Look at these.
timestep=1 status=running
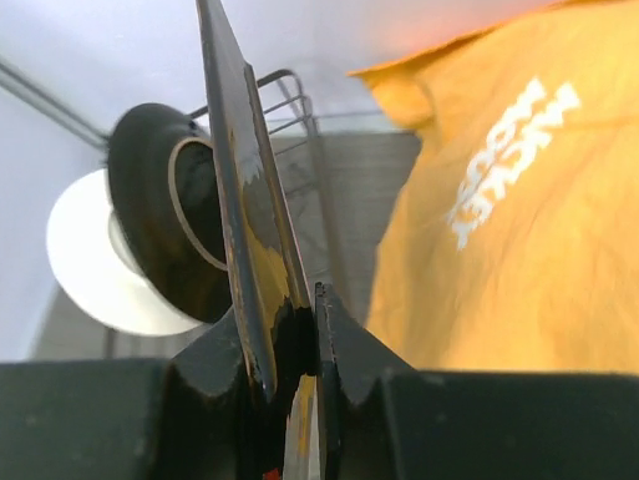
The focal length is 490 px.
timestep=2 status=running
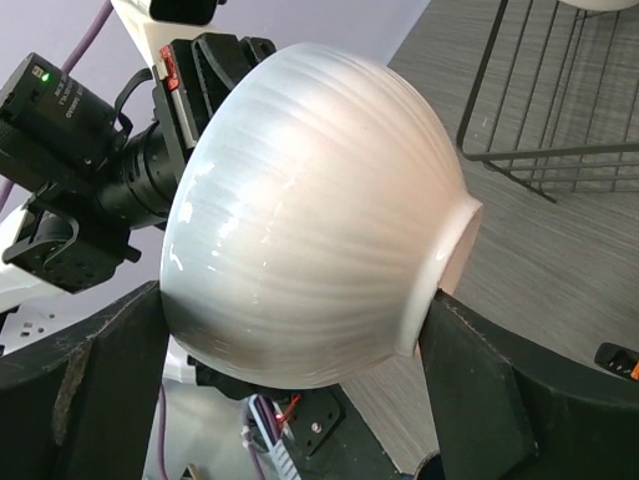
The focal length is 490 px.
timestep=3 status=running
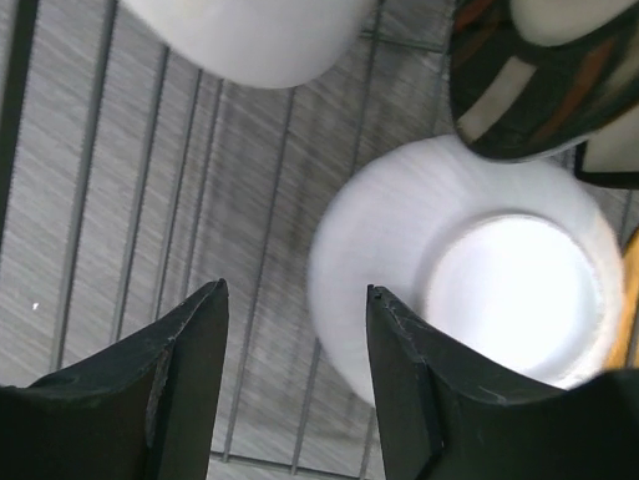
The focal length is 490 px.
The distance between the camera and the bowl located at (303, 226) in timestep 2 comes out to twelve centimetres.
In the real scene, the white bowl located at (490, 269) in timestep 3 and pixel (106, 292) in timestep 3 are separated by seventeen centimetres, point to point.
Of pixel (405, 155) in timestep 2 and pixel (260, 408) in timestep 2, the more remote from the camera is pixel (260, 408) in timestep 2.
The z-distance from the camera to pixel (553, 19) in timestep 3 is fourteen centimetres.
